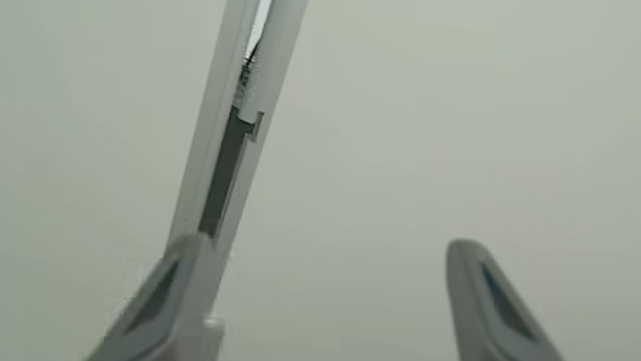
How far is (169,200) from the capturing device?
0.659m

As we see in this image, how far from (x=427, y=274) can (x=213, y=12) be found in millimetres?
427

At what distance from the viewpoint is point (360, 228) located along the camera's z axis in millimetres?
738

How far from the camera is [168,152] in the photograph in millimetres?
641

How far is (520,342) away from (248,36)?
583 millimetres

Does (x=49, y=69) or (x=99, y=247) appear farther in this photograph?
(x=99, y=247)

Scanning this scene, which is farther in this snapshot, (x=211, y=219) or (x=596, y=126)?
(x=596, y=126)

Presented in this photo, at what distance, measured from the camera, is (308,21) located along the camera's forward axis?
63.3 centimetres

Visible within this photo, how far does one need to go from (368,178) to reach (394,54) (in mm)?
146

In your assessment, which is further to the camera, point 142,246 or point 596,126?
point 596,126

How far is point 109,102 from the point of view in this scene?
60.7cm

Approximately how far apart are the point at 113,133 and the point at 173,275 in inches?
22.09

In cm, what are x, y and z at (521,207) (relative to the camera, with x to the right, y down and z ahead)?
(27.0, 3.6, 79.7)

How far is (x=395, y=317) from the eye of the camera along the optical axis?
2.639ft

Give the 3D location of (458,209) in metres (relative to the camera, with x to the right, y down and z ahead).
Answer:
(0.178, 0.038, 0.769)

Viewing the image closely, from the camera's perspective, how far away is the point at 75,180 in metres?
0.623

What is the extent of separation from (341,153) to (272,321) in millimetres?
235

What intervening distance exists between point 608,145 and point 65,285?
27.77 inches

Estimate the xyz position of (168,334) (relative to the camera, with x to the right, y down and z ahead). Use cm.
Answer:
(-2.1, 2.1, 8.1)

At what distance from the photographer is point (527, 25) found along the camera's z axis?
0.703 meters

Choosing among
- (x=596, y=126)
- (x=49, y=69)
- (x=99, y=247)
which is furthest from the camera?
(x=596, y=126)

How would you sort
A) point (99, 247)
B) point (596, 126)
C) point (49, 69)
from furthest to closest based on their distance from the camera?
point (596, 126) > point (99, 247) > point (49, 69)

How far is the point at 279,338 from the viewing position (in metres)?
0.765
